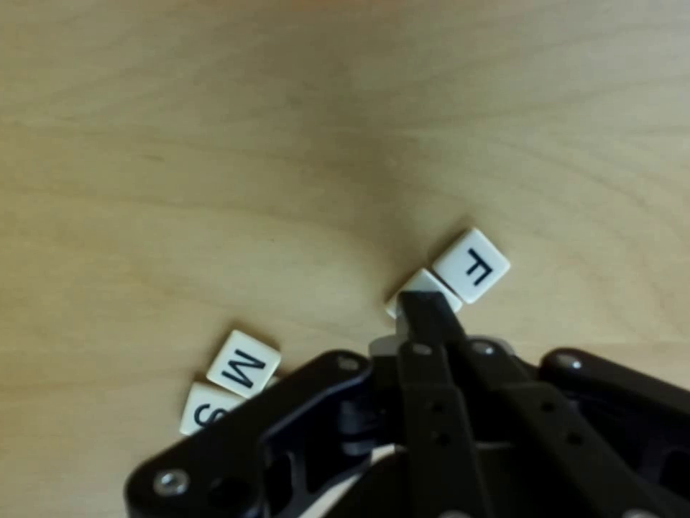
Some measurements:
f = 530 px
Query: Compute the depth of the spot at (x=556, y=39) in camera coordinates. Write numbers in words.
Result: fifteen centimetres
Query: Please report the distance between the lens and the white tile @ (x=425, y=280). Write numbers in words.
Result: seventeen centimetres
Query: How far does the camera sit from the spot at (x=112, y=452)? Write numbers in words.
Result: eighteen centimetres
